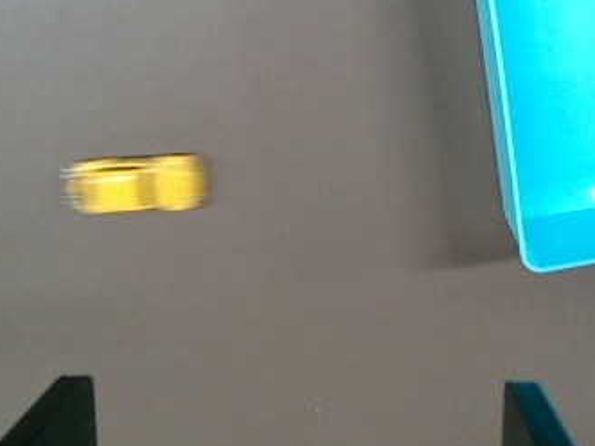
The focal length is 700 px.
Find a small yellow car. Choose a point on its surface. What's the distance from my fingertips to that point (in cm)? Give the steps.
Where the fingertips would meet: at (305, 394), depth ≈ 16.4 cm
Small yellow car: at (114, 184), depth ≈ 59.3 cm
Ahead = object depth - fingertip depth = 59.3 - 16.4 = 42.9 cm
Right of the fingertips ≈ -19.2 cm
Down from the fingertips ≈ -2.3 cm
Straight-line distance = sqrt(ahead^2 + right^2 + down^2) = sqrt(42.9^2 + (-19.2)^2 + (-2.3)^2) = 47.1 cm
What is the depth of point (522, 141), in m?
0.604
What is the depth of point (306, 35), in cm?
58.9
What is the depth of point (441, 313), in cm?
62.7
